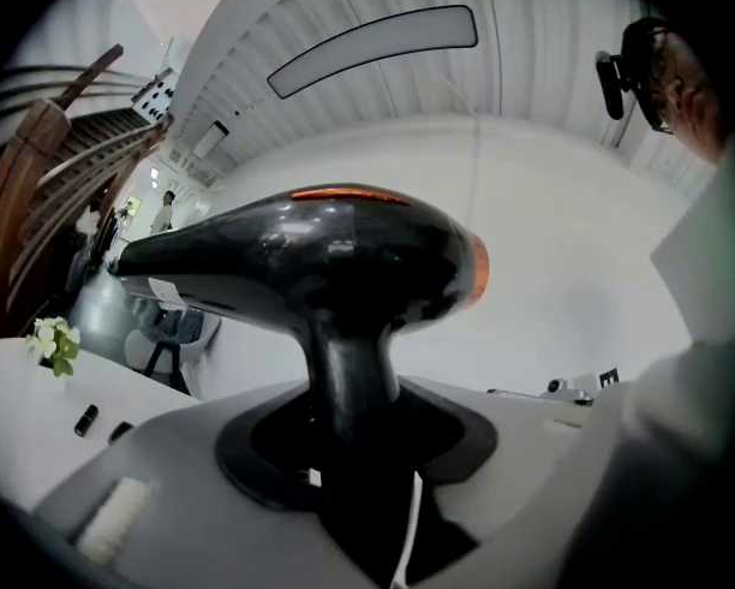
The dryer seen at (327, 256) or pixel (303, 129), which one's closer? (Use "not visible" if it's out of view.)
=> dryer seen at (327, 256)
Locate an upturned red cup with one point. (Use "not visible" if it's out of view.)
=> not visible
